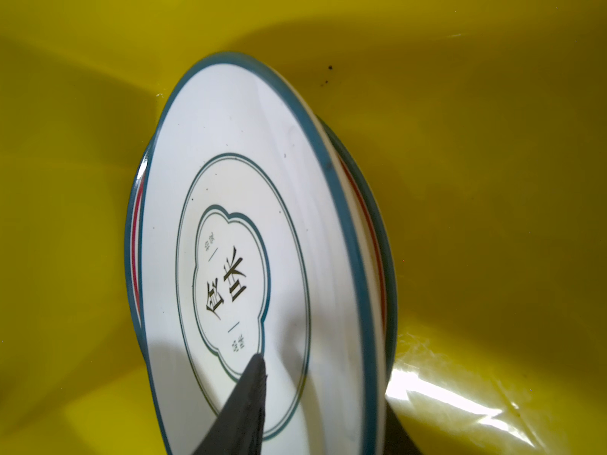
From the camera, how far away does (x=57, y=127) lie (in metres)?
0.158

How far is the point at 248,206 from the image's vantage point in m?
0.123

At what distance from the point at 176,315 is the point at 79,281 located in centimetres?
7.2

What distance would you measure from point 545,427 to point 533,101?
110 millimetres

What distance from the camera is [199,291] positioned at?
162mm

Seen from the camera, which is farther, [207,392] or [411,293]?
[207,392]

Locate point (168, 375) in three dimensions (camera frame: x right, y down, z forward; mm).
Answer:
(-92, 94, 176)

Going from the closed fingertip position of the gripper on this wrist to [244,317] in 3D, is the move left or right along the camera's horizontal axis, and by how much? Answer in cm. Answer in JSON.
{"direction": "left", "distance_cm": 3.1}

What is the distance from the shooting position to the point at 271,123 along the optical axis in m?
0.093

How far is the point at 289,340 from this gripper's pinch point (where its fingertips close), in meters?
0.019

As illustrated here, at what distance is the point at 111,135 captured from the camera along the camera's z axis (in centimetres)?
18.2

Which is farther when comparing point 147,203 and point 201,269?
point 147,203

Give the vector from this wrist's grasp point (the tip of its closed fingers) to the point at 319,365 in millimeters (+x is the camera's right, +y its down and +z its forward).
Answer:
(6, 1, 2)

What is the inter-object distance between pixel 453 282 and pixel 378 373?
0.060 meters

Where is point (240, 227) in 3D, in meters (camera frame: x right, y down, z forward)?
(-0.032, 0.000, 0.131)

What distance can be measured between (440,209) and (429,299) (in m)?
0.037

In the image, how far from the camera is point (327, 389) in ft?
0.308

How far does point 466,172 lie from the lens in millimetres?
100

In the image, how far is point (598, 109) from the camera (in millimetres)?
80

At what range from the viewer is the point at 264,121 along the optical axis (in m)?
0.095

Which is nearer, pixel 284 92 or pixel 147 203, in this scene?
pixel 284 92

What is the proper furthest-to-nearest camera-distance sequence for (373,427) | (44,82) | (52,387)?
(52,387), (44,82), (373,427)

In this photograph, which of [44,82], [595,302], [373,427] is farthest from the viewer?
[44,82]

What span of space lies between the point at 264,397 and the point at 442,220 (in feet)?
0.308

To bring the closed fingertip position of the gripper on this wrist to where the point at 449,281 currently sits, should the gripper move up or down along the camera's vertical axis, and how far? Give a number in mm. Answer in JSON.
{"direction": "up", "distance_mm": 27}

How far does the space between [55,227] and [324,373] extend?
0.189 metres

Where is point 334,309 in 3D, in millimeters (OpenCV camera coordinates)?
(10, 26, 87)
